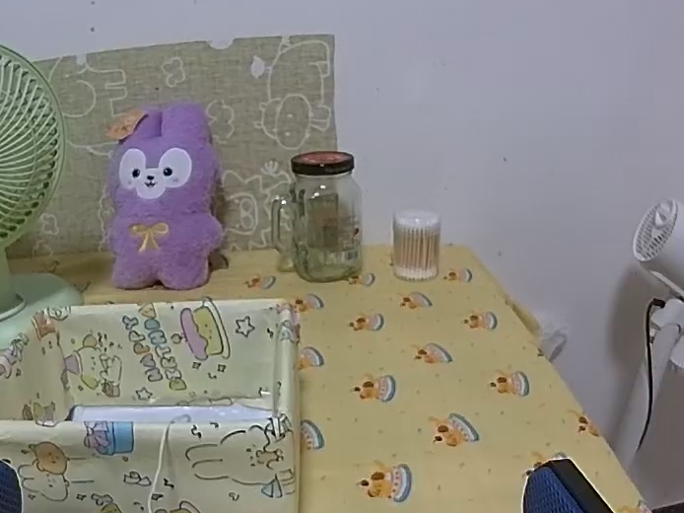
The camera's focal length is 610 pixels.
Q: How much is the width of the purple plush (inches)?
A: I'd estimate 4.9 inches.
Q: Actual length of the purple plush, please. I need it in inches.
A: 8.8 inches or so.
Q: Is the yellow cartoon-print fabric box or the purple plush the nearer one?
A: The nearer one is the yellow cartoon-print fabric box.
